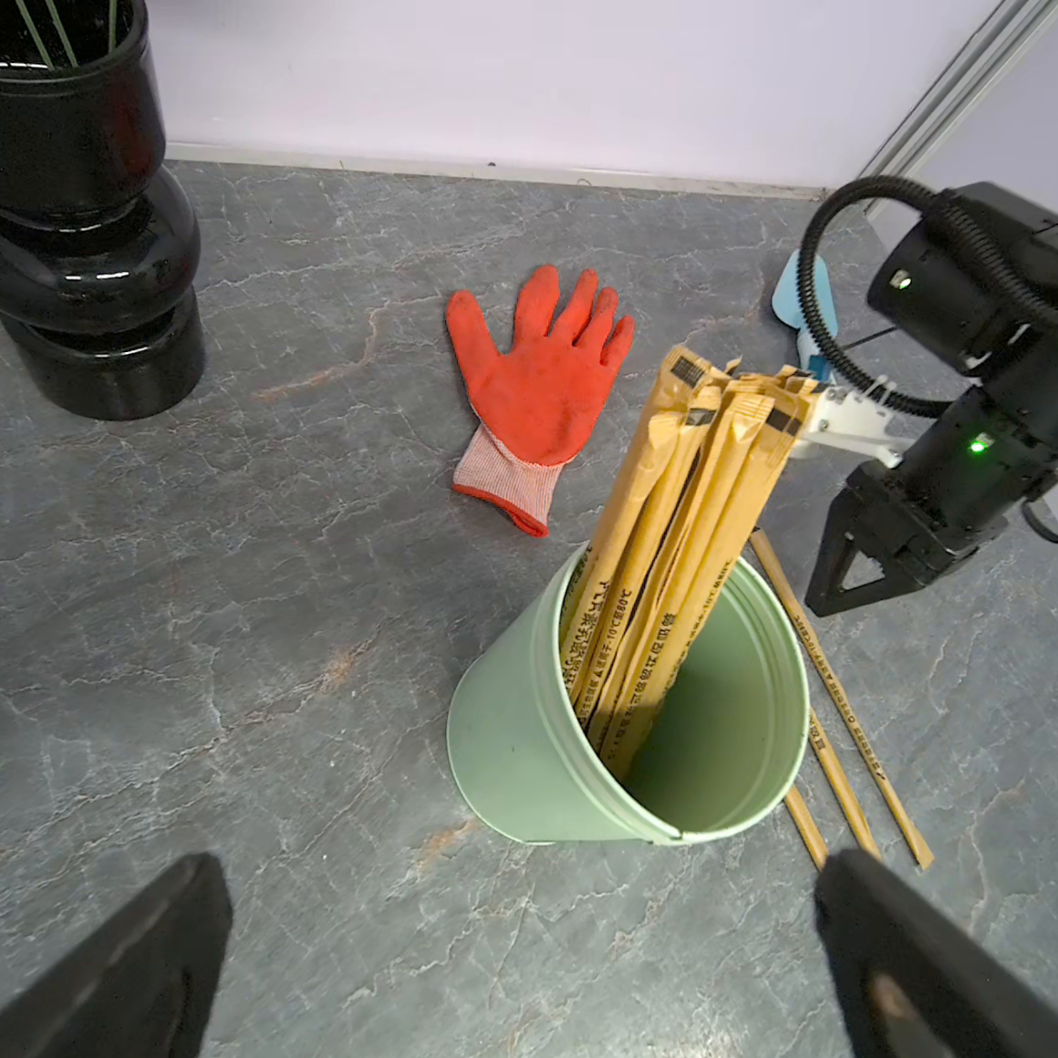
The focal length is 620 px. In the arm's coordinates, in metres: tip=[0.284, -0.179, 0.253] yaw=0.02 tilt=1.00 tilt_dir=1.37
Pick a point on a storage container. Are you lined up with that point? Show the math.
Storage container: pixel (529, 749)
Where the gripper would land if lowered straight down: (351, 893)
Error right in the picture ≈ 0.045 m
Error up in the picture ≈ 0.043 m
Picture right, in the arm's axes = (cos(yaw), sin(yaw)) = (cos(0.02), sin(0.02)) = (1.000, 0.020)
Picture up, in the arm's axes = (-sin(yaw), cos(yaw)) = (-0.020, 1.000)
Move = error right * picture right + error up * picture up = 0.045 * (1.000, 0.020) + 0.043 * (-0.020, 1.000) = (0.044, 0.044) m
Goal = tip + move = (0.284, -0.179) + (0.044, 0.044) = (0.328, -0.135) m
Length of the move = sqrt(0.044^2 + 0.044^2) = 0.062 m
Lined up (within 0.02 m)? 0.062 >= 0.02, so no
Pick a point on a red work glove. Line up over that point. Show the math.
Red work glove: pixel (538, 379)
Where the gripper would land if lowered straight down: (351, 893)
Error right in the picture ≈ 0.092 m
Error up in the picture ≈ 0.303 m
Picture right, in the arm's axes = (cos(yaw), sin(yaw)) = (cos(0.02), sin(0.02)) = (1.000, 0.020)
Picture up, in the arm's axes = (-sin(yaw), cos(yaw)) = (-0.020, 1.000)
Move = error right * picture right + error up * picture up = 0.092 * (1.000, 0.020) + 0.303 * (-0.020, 1.000) = (0.086, 0.305) m
Goal = tip + move = (0.284, -0.179) + (0.086, 0.305) = (0.370, 0.126) m
Length of the move = sqrt(0.086^2 + 0.305^2) = 0.317 m
Lined up before the move (within 0.02 m)? 0.317 >= 0.02, so no
